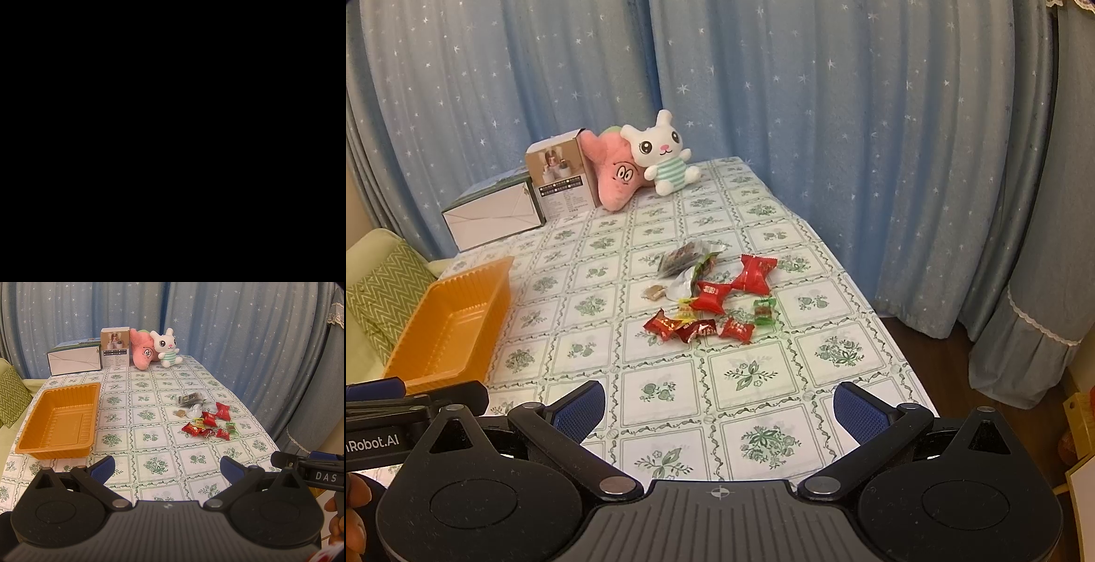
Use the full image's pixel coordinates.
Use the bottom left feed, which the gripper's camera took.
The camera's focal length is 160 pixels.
Q1. I wonder if the surface at [77, 437] is further away from the camera than the surface at [34, 392].
A1. no

Q2. I wonder if the surface at [104, 368] is further away from the camera than the orange tray located at [57, 419].
A2. yes

Q3. I wonder if the surface at [219, 290] is further away from the camera than the surface at [106, 396].
A3. yes

Q4. I wonder if the surface at [235, 337] is further away from the camera than the surface at [209, 389].
A4. yes

Q5. How far off is the surface at [219, 290] from the orange tray located at [57, 419]? No need to be exact. Don't use digits.
A5. one thousand fifty-three millimetres

Q6. How distant is the surface at [77, 437] from the surface at [106, 396]? No need to be exact. Don't use digits.
A6. one hundred ninety-seven millimetres

